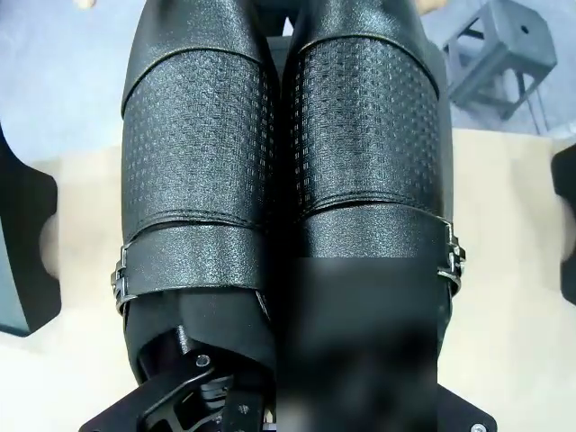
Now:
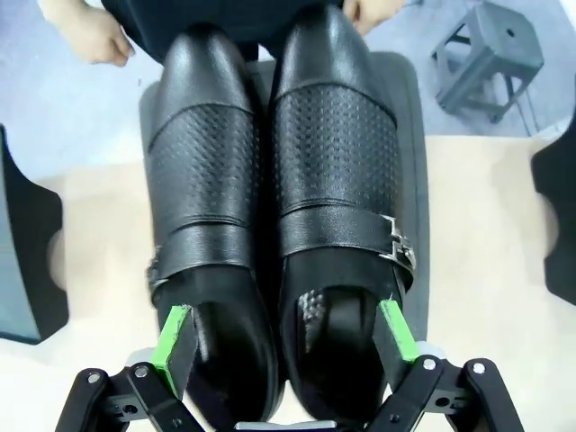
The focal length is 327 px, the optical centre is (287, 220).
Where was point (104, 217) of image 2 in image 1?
[100, 203]
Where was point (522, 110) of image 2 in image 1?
[532, 108]
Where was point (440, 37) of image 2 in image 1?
[452, 30]
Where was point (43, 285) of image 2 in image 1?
[34, 274]
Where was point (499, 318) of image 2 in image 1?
[511, 323]
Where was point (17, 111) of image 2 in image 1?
[19, 92]
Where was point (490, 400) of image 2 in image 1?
on the gripper
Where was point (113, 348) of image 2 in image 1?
[106, 342]
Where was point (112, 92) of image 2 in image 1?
[116, 74]
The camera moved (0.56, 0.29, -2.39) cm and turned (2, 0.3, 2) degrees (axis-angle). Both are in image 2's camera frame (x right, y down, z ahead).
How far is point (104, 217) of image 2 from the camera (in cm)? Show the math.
Match in image 1: (100, 203)
Lens distortion: too large to triangulate
Estimated depth ~ 34.3 cm
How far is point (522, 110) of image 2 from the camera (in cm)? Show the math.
Match in image 1: (532, 108)
Lens distortion: too large to triangulate
Estimated depth ~ 113.6 cm
